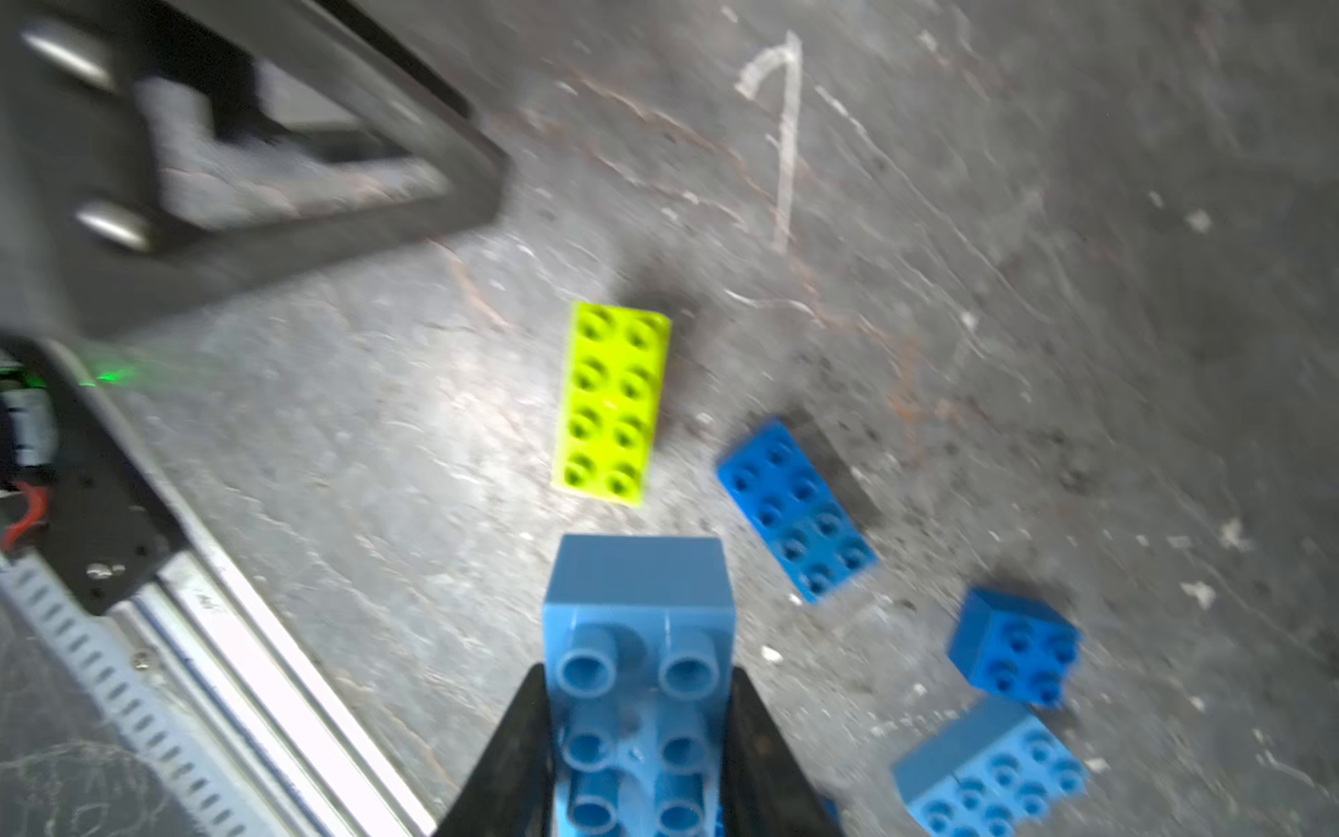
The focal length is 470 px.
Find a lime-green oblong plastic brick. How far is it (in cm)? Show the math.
Position in the image: (611, 402)
Endpoints: (597, 498), (623, 308)
Size in the image = sqrt((623 - 597)^2 + (498 - 308)^2) = 192 px
Real size ≈ 6.4 cm
Depth = focal length * real size / size in the image = 470 * 6.4 / 192 = 15.7 cm
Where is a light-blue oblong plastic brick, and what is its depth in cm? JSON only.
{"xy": [635, 580], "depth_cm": 8.4}
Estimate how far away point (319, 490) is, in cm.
22.7
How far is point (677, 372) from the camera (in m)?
0.197
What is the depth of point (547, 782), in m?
0.082
